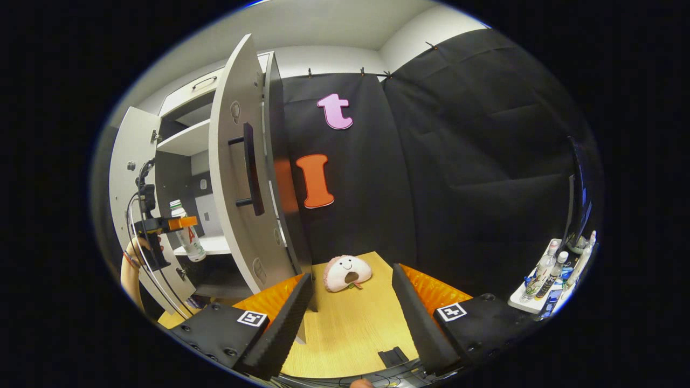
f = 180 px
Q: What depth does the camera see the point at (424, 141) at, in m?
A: 0.94
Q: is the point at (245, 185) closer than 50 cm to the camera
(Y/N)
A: Y
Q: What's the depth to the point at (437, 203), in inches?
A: 36
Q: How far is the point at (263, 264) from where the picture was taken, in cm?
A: 27
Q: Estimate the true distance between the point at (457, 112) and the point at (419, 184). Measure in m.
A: 0.57
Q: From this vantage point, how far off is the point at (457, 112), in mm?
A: 699
